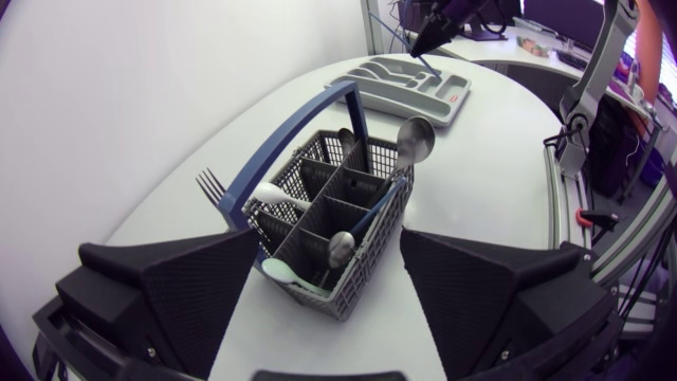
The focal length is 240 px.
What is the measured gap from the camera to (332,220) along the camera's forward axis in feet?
1.007

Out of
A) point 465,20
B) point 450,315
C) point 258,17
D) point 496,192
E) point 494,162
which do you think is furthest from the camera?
point 258,17

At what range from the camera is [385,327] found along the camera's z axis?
24.8 centimetres

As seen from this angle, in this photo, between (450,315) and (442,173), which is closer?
(450,315)

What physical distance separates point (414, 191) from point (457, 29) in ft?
0.925

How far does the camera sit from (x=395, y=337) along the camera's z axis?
23.6 cm

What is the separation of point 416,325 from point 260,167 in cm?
25.9

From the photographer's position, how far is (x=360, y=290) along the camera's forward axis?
0.271m

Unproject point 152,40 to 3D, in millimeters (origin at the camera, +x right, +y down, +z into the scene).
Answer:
(-472, -355, 442)

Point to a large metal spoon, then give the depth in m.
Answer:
(416,138), 0.235 m

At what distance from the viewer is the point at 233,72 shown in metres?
0.703

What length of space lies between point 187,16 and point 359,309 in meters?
0.803

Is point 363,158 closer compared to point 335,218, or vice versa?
point 335,218

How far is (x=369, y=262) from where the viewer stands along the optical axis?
26.3 centimetres

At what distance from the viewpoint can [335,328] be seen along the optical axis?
0.259 meters

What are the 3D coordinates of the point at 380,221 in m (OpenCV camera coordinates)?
(0.056, 0.052, 0.250)

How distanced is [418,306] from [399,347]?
0.198 feet

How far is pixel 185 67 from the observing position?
22.04 inches
